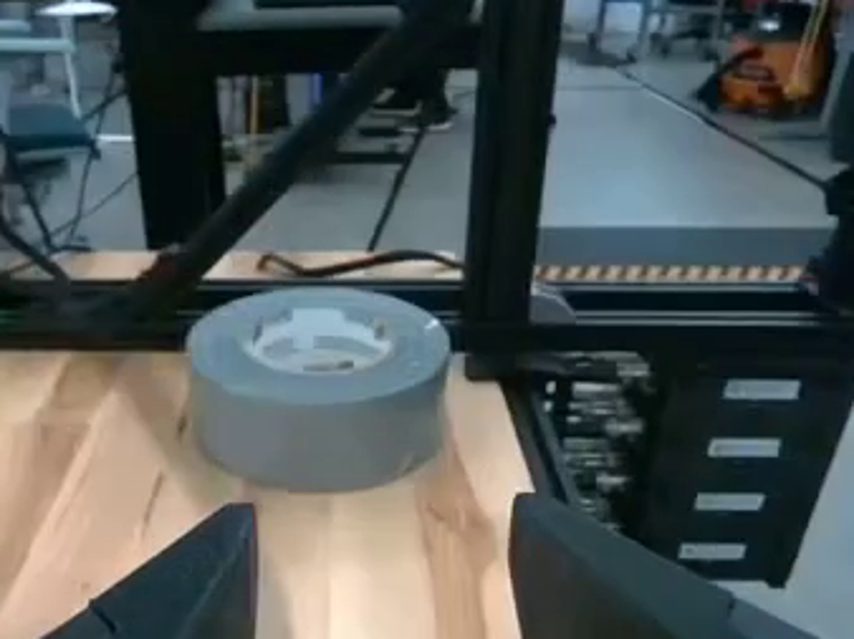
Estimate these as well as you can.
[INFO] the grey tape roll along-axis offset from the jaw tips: 27.6 cm
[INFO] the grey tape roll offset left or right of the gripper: left: 1.1 cm
